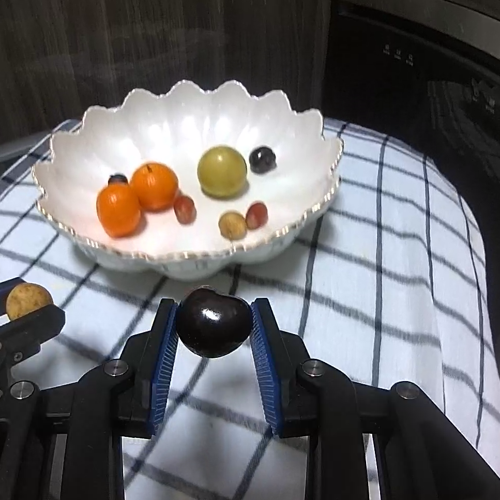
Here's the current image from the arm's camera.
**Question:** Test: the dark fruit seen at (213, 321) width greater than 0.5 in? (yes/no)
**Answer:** yes

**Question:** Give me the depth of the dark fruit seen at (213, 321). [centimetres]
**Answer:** 10.7 cm

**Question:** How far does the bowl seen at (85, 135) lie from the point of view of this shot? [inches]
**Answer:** 13.1 in

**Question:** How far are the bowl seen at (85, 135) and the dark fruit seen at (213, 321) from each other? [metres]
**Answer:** 0.298 m

